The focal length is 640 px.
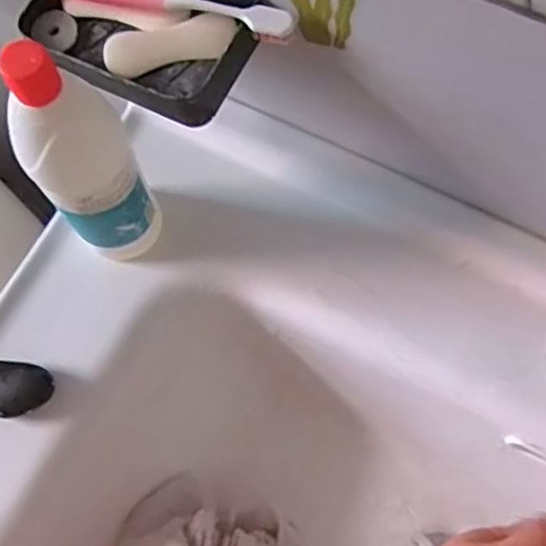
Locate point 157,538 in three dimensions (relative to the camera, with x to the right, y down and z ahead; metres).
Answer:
(-0.089, 0.205, 0.488)

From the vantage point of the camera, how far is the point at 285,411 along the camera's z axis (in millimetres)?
556

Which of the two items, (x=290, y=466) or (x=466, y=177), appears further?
(x=290, y=466)

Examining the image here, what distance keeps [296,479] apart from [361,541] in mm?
77

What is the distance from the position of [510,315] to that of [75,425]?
0.327 m

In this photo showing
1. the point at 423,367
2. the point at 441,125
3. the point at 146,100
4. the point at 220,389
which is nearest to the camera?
the point at 146,100

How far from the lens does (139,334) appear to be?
483 millimetres

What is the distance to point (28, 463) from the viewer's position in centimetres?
44.7

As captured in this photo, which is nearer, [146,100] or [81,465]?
[146,100]

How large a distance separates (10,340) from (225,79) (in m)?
0.255

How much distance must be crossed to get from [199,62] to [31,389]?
24.8 cm

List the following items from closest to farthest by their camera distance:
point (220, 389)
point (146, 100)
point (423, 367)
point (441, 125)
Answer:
point (146, 100)
point (441, 125)
point (423, 367)
point (220, 389)

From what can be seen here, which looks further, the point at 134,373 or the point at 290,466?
the point at 290,466

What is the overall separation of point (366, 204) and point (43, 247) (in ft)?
0.812

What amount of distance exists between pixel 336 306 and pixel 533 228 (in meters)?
0.153

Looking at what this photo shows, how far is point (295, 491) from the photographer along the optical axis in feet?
1.830

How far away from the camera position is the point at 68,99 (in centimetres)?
32.9

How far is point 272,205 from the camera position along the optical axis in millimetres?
496

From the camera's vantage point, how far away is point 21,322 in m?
0.478

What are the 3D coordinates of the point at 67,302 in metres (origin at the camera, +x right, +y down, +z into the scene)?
(-0.158, 0.022, 0.489)

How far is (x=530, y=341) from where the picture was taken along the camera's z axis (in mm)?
464

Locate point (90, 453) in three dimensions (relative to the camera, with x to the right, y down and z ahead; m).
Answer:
(-0.138, 0.137, 0.479)

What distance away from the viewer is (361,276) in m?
0.491
